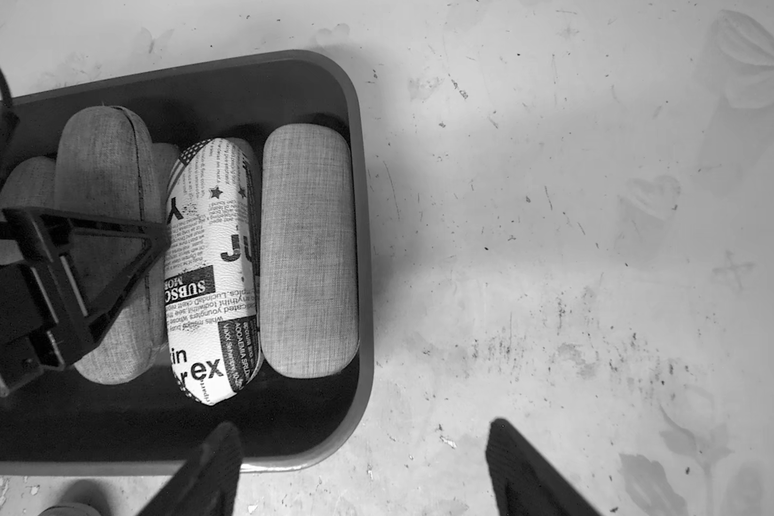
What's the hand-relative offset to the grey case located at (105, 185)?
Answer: Left by 6.2 inches, up by 1.0 inches, forward by 5.4 inches.
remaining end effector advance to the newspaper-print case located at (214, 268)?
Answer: 4.6 inches.
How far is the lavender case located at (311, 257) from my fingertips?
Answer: 4.7 inches.
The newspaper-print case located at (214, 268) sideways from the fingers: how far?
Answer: Left by 3.5 inches.
